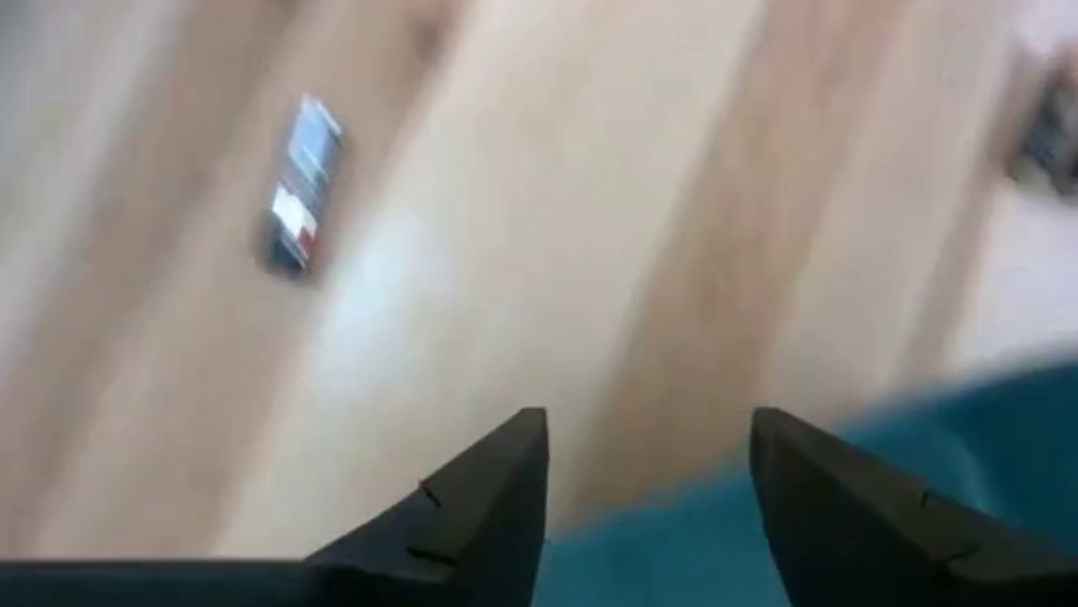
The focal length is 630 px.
- Tell me how wide the black-and-copper battery seen at column 312, row 156 is. Tell me briefly.
- Best guess: 16 millimetres.
- Length of the black-and-copper battery seen at column 312, row 156 (longest side)? Tell me briefly.
- I'd guess 53 millimetres.
- Depth reading at the black-and-copper battery seen at column 312, row 156? Tell me briefly.
- Roughly 191 millimetres.
